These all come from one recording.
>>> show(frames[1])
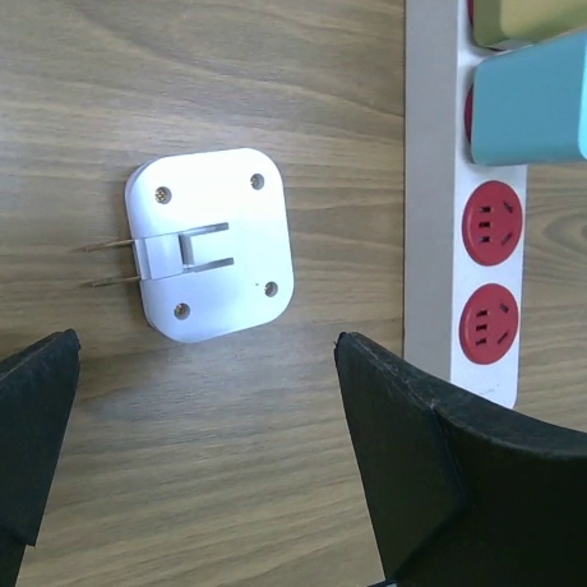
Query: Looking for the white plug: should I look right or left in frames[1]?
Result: Left
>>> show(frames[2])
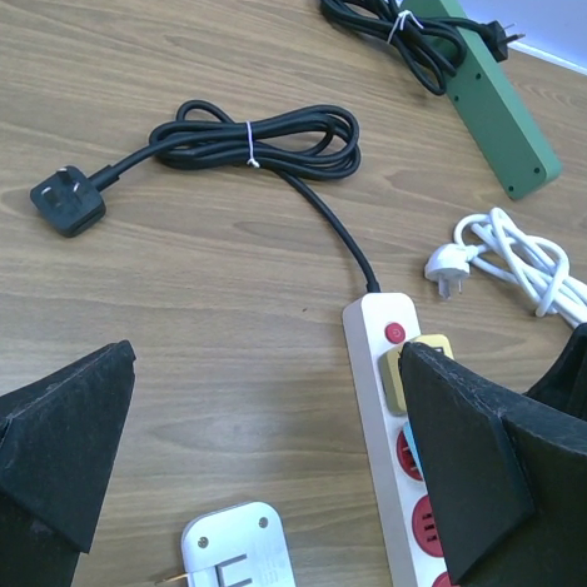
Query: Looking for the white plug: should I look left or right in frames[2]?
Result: Right
